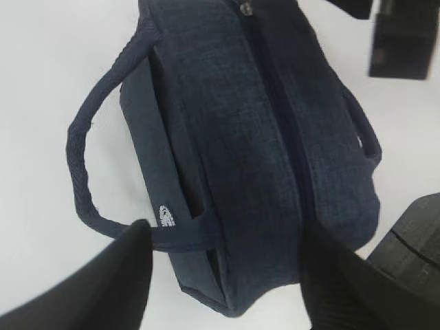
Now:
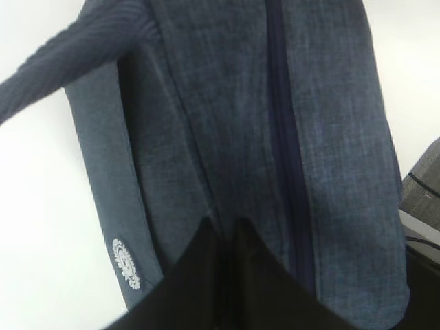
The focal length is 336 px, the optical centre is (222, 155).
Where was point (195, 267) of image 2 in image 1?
on the gripper
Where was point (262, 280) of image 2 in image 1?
on the gripper
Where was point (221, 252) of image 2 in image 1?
on the gripper
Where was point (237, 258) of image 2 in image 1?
on the gripper
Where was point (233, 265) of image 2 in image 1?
on the gripper
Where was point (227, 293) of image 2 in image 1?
on the gripper
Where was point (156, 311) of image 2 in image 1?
on the gripper
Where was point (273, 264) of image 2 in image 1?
on the gripper
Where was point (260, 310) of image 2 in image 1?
on the gripper
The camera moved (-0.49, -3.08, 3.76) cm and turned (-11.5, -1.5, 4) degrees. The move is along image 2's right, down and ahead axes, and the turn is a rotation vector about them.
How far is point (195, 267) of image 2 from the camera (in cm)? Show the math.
Same point in image 1: it moves with the camera, so can't triangulate
Estimated depth: about 8.5 cm
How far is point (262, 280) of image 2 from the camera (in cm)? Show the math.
Same point in image 1: it moves with the camera, so can't triangulate
Estimated depth: about 7.9 cm
